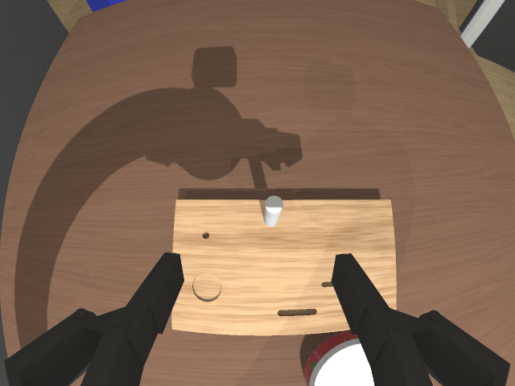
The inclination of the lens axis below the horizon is 74 degrees.
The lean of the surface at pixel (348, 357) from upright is 90 degrees.
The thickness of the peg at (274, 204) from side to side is 12 millimeters.
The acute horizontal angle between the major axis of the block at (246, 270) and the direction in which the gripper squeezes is 0 degrees.
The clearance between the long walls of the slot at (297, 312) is 6 millimeters.
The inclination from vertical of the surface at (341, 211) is 90 degrees.
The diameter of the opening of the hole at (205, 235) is 6 millimeters.
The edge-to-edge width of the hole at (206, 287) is 27 millimeters.
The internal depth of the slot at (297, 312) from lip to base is 7 millimeters.
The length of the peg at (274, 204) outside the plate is 61 millimeters.
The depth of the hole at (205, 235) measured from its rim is 11 millimeters.
